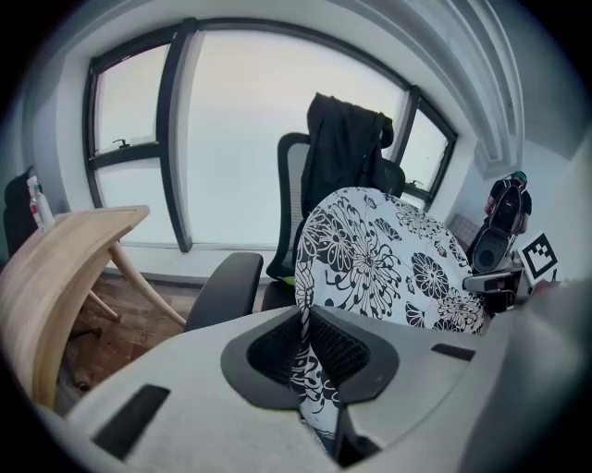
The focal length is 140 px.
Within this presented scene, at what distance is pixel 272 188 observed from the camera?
0.85m

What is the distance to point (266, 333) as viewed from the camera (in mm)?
67

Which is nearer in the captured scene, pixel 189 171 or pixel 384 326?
pixel 384 326

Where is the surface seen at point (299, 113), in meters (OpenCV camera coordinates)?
(-0.001, -0.687, 0.624)

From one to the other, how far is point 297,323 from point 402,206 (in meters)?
0.28

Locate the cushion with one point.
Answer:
(388, 255)

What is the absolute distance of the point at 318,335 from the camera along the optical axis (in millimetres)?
89

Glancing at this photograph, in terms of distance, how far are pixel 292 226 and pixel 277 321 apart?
391 mm

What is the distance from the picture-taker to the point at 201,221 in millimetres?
885

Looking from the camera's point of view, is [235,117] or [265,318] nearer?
[265,318]

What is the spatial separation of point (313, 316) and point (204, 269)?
984mm

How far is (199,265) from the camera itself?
32.85 inches

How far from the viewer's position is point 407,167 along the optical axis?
770mm

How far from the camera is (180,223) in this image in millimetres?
764

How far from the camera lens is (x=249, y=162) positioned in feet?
2.41

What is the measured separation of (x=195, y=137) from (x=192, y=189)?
0.33 m

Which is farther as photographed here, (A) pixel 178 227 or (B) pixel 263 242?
(B) pixel 263 242

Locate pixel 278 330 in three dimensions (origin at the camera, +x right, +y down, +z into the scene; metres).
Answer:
(-0.013, 0.057, 0.076)
